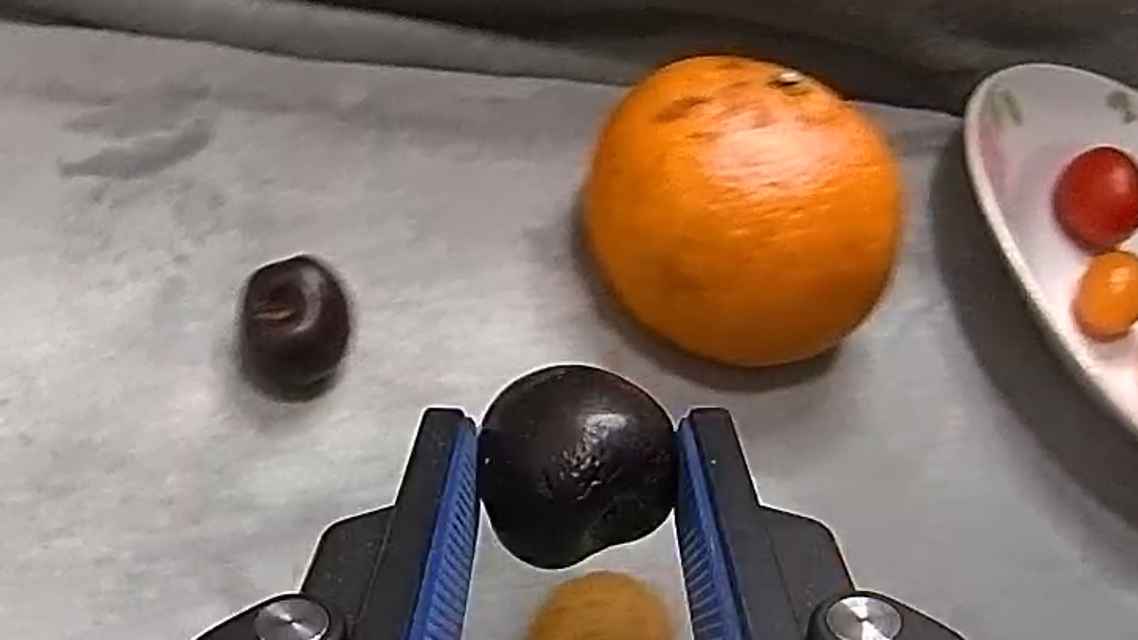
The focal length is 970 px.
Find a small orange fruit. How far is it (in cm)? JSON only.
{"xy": [740, 203], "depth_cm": 18.9}
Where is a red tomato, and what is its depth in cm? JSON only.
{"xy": [1100, 196], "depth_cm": 27.9}
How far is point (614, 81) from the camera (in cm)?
28.0
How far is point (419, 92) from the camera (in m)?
0.251
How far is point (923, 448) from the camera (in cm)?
21.7
